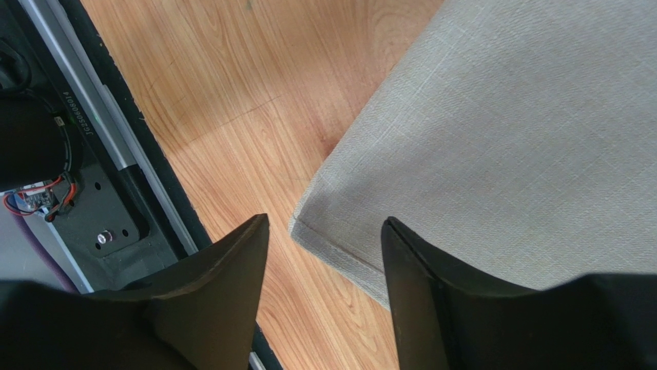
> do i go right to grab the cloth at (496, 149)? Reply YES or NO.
YES
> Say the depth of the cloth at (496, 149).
The camera is separated from the cloth at (496, 149) by 153 millimetres.
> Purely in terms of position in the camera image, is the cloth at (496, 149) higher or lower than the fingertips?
In the camera image, the cloth at (496, 149) appears higher than the fingertips.
